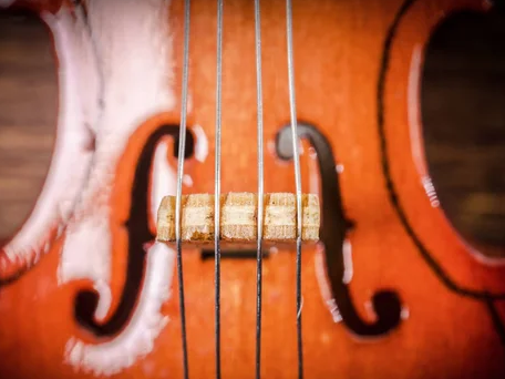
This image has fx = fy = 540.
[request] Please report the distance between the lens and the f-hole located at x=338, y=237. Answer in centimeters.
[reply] It's about 4.1 cm away.
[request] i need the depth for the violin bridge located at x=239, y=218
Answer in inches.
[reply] Around 1.3 in.
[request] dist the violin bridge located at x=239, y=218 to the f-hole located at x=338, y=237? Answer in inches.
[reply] Approximately 0.4 in.
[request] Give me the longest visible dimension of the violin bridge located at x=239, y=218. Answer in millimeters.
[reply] I'd say 10 mm.
